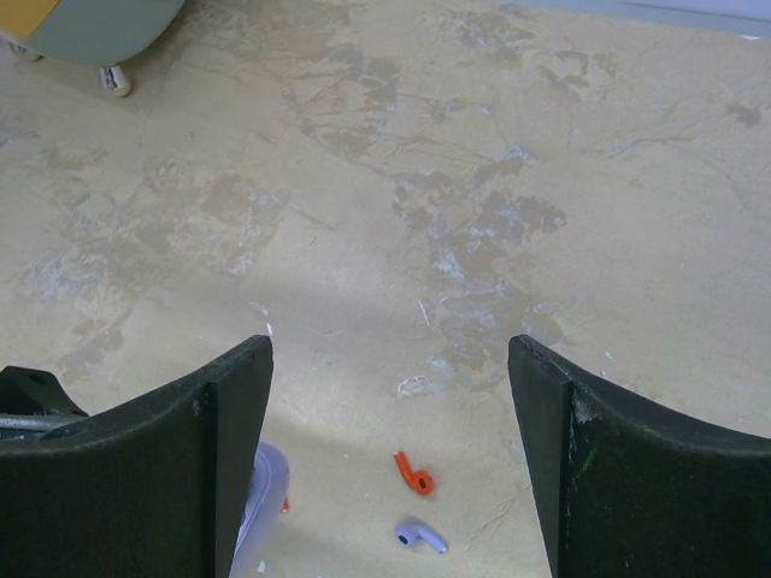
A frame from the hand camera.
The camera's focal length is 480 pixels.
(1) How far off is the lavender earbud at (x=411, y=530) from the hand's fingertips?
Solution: 19.2 cm
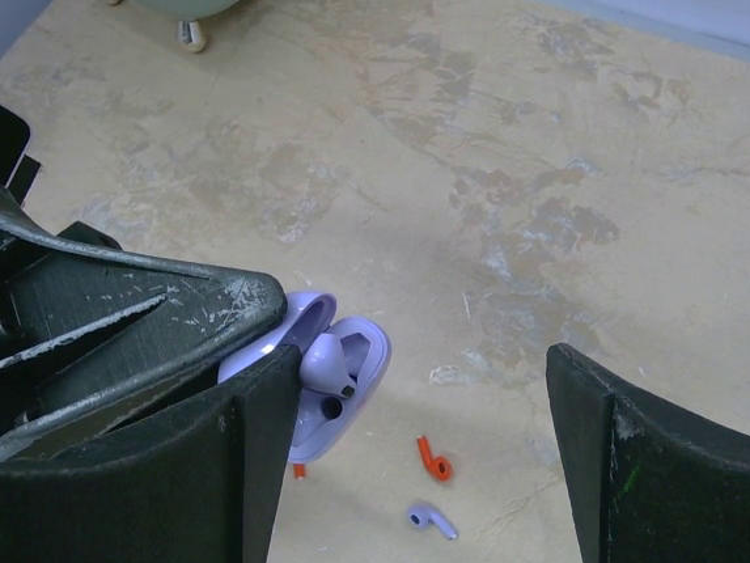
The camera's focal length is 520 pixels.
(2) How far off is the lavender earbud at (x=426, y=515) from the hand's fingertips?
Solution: 20.5 cm
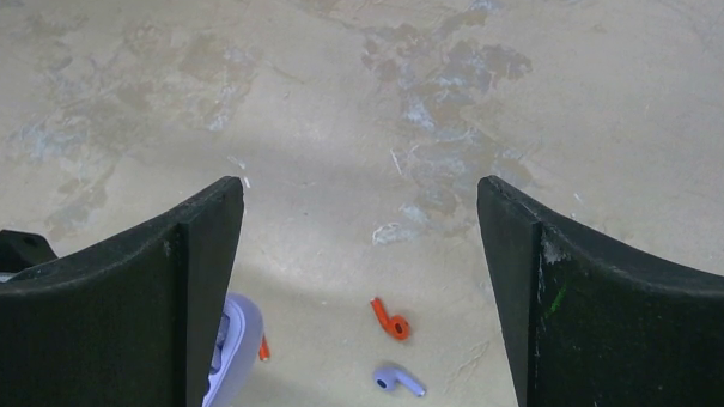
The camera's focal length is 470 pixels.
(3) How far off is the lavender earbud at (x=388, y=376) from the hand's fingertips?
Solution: 19.8 cm
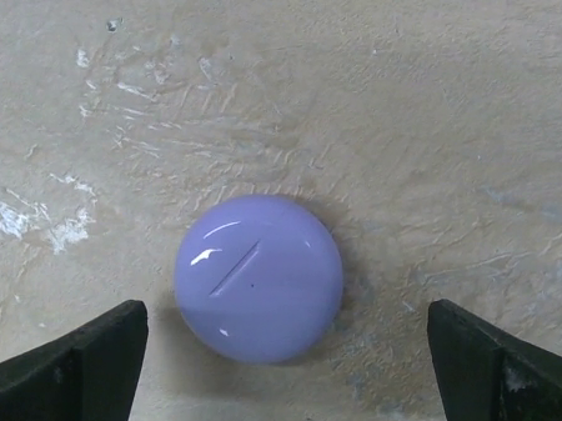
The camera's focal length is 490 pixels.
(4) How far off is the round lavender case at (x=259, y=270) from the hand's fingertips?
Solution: 2.0 cm
